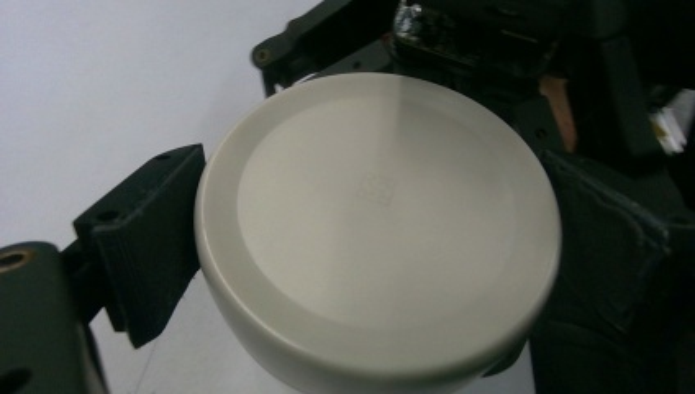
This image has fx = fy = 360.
<question>Measure how far the container located at (377,229) and pixel (497,220) are from each other.
A: 1.4 centimeters
B: 5.1 centimeters
C: 0.8 centimeters
D: 2.7 centimeters</question>
<answer>D</answer>
<question>What depth does the camera see pixel (497,220) at?
A: 8.0 centimeters
B: 5.3 centimeters</question>
<answer>A</answer>
<question>how far away is pixel (395,250) from the camera in this shot
A: 15.7 centimeters
B: 32.5 centimeters
C: 67.5 centimeters
D: 7.6 centimeters</question>
<answer>D</answer>
<question>depth from camera for pixel (87,18)
A: 16.5 centimeters
B: 49.9 centimeters
C: 23.8 centimeters
D: 34.5 centimeters</question>
<answer>D</answer>
<question>I want to know how far the container located at (377,229) is from the camera.
A: 7.8 centimeters
B: 4.0 centimeters</question>
<answer>A</answer>
<question>What distance separates pixel (249,160) from pixel (459,291)?
A: 5.6 centimeters
B: 10.4 centimeters
C: 3.0 centimeters
D: 1.6 centimeters</question>
<answer>A</answer>
